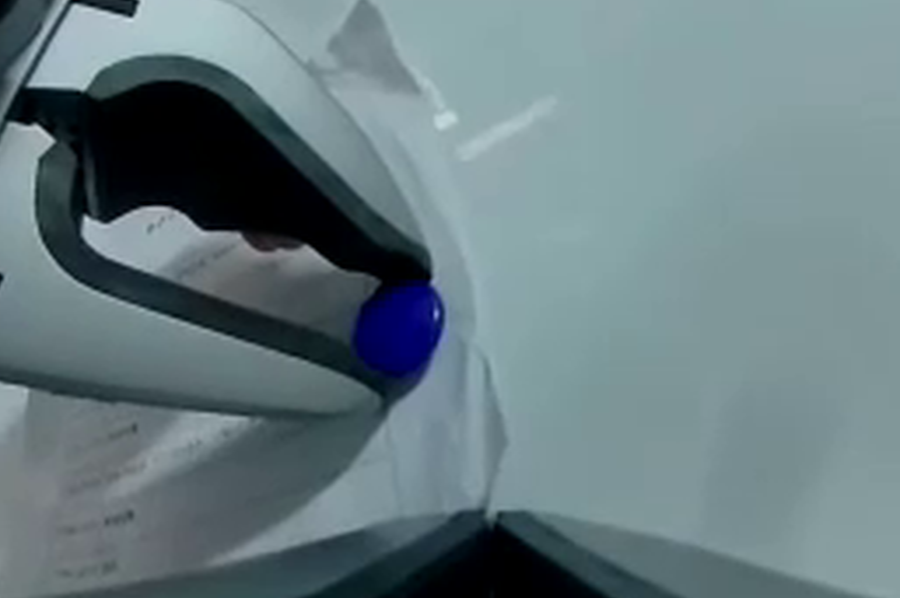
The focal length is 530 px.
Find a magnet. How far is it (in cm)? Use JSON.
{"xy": [397, 323], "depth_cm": 13.4}
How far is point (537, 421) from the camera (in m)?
0.121
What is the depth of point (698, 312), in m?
0.116
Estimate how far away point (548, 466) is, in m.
0.114
